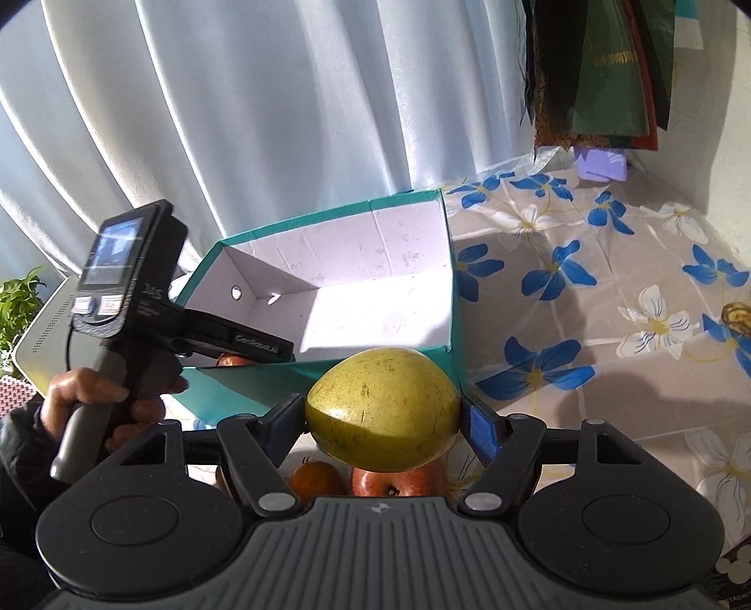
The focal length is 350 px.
> Which of these is closer to the viewer: the orange fruit at column 315, row 479 or the flowered tablecloth at column 587, row 291?
the orange fruit
> is the yellow-green pear at column 383, row 415 thinner than 30 millimetres across
Yes or no?
no
> The yellow-green pear at column 383, row 415 from the flowered tablecloth at column 587, row 291, distance?
315 millimetres
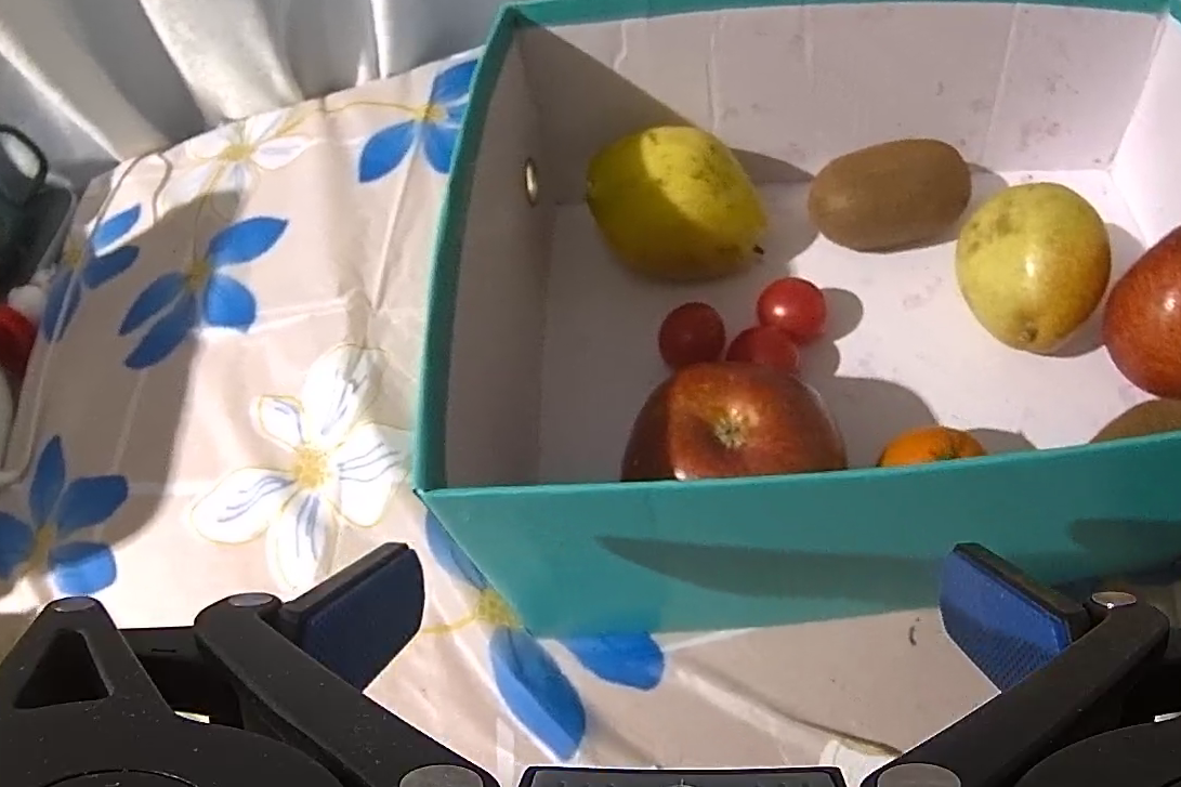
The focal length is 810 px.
> Which of these is closer to the viewer: the teal box at column 894, row 528 or the kiwi at column 889, row 195?
the teal box
> is the yellow pear at column 672, row 204 thinner than 90 millimetres across
Yes or no?
yes
> The kiwi at column 889, row 195 from the teal box at column 894, row 528, distance?
170 millimetres
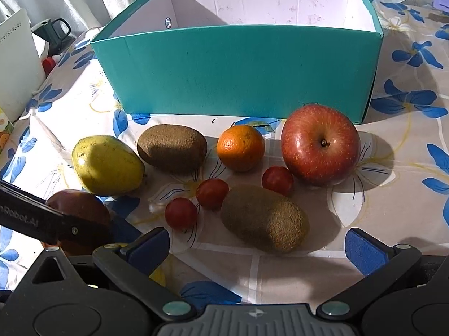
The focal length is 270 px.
> Which of these is closer to the viewer: the kiwi at column 264, row 219 or the teal box at column 238, row 75?
the kiwi
> The big red apple at column 320, row 148 from the teal box at column 238, row 75, distance?
105 millimetres
